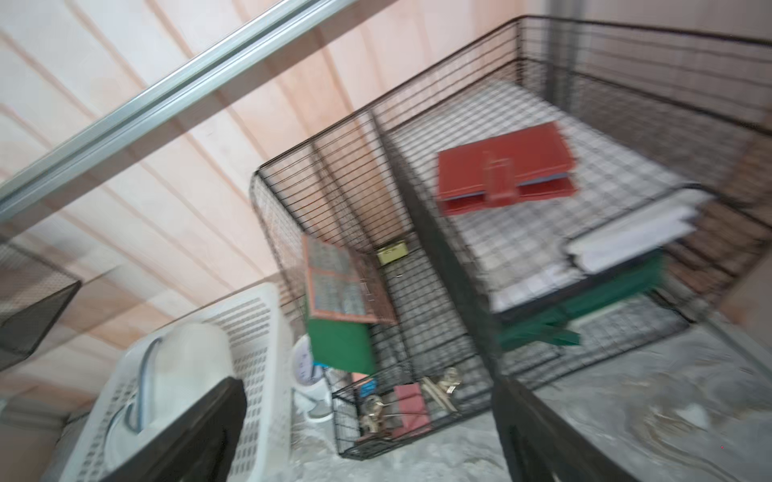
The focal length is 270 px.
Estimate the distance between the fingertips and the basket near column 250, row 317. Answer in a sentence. The basket near column 250, row 317 is located 45.0 centimeters from the end effector's fingertips.
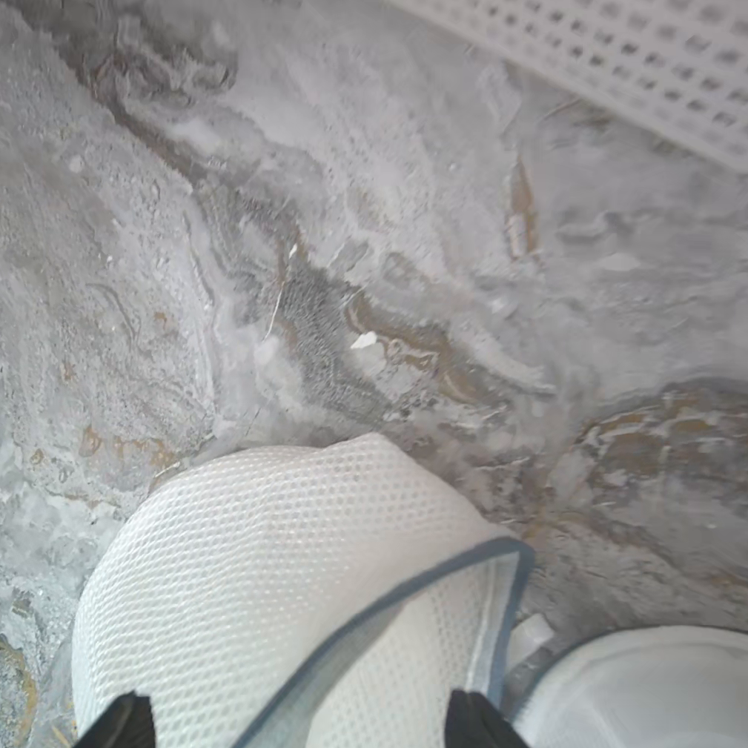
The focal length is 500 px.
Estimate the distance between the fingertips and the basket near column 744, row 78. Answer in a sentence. The basket near column 744, row 78 is located 25.5 centimeters from the end effector's fingertips.
